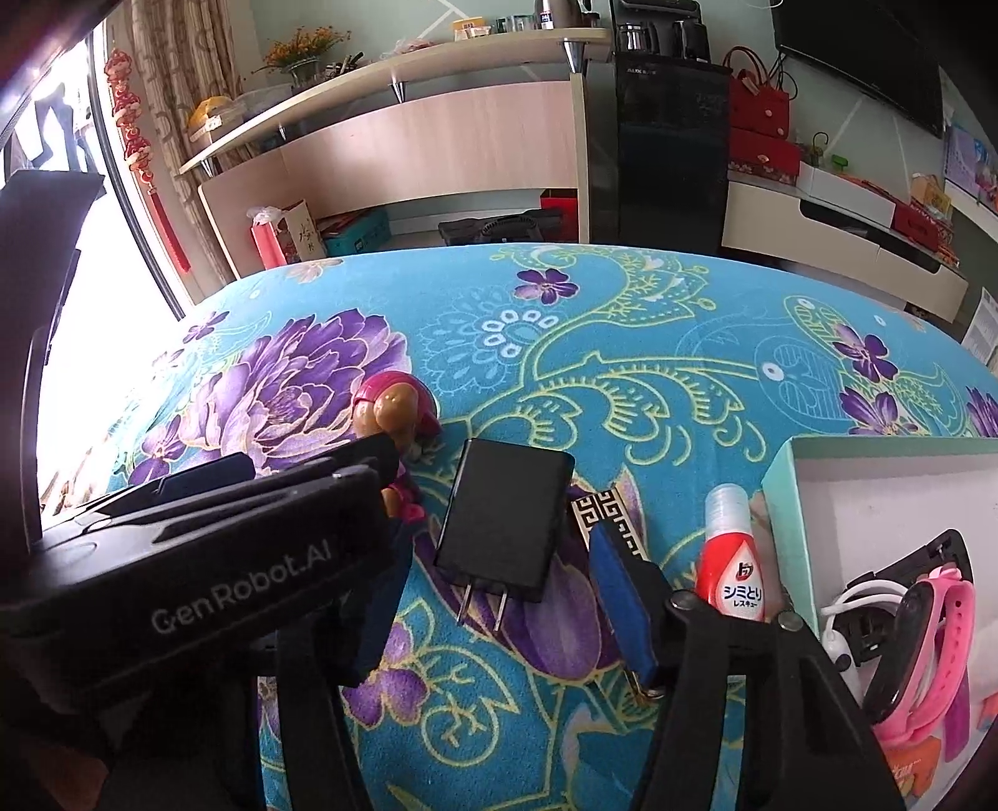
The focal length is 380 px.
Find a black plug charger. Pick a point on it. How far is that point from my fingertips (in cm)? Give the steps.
Where the fingertips would meet: pixel (500, 534), depth ≈ 12.9 cm
Black plug charger: pixel (506, 524), depth ≈ 12.3 cm
Forward = object depth - fingertip depth = 12.3 - 12.9 = -0.6 cm
Right of the fingertips ≈ 0.2 cm
Down from the fingertips ≈ -0.5 cm
Total distance = √(forward² + right² + down²) = √((-0.6)² + 0.2² + (-0.5)²) = 0.8 cm
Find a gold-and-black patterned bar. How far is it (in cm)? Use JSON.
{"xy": [599, 506], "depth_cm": 13.6}
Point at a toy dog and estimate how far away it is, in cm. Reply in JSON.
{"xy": [400, 413], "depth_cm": 14.9}
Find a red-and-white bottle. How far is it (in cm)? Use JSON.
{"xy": [730, 568], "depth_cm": 10.6}
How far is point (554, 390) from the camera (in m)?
0.190
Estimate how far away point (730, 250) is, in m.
1.011
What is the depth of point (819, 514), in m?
0.122
